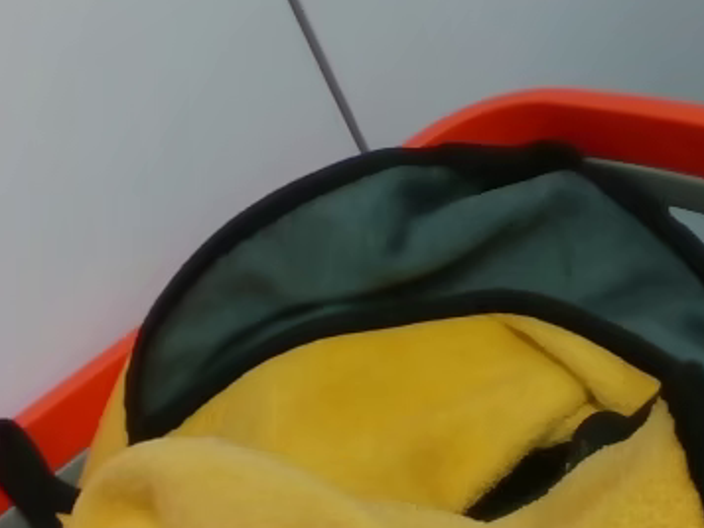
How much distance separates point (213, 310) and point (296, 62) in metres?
0.109

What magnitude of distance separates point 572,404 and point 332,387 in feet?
0.270

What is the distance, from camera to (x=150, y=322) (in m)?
0.445

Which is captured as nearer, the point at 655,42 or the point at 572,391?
the point at 572,391

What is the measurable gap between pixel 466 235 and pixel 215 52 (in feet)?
0.397

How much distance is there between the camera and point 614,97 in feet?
1.432

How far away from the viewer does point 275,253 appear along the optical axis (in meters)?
0.450

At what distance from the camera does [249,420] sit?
40.5cm

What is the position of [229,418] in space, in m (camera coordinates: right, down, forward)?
(-0.042, 0.053, 0.412)

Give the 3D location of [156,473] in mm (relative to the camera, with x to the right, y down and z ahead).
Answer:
(-48, 51, 291)

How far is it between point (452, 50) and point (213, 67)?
106 mm

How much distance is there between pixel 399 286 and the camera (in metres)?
0.444

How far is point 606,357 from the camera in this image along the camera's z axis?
0.400m

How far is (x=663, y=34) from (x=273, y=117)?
0.193m

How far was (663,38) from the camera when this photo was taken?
556 millimetres

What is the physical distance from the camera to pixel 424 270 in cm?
44.1

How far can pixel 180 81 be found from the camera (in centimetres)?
46.5

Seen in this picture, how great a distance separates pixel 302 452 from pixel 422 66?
19.1 cm

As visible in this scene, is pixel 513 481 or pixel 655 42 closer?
pixel 513 481

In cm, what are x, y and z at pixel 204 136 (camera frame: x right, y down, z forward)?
(-5.8, -5.0, 47.5)
